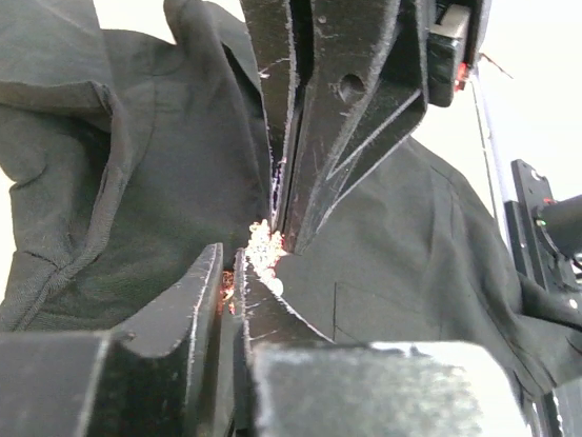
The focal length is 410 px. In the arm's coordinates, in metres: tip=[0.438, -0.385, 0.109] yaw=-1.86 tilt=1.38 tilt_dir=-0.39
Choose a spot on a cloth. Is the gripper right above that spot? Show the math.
Cloth: pixel (120, 162)
Going straight down, the gripper lands at: (158, 305)
Gap right in the picture ~ -0.032 m
Gap up in the picture ~ 0.075 m
Picture right, in the arm's axes = (cos(yaw), sin(yaw)) = (cos(-1.86), sin(-1.86)) = (-0.285, -0.958)
Picture up, in the arm's axes = (-sin(yaw), cos(yaw)) = (0.958, -0.285)
Move = gap right * picture right + gap up * picture up = -0.032 * (-0.285, -0.958) + 0.075 * (0.958, -0.285) = (0.081, 0.009) m
New position = tip + move = (0.438, -0.385) + (0.081, 0.009) = (0.519, -0.376) m
Distance to move = sqrt(0.081**2 + 0.009**2) = 0.081 m
Lined up (within 0.02 m)? 0.081 >= 0.02, so no
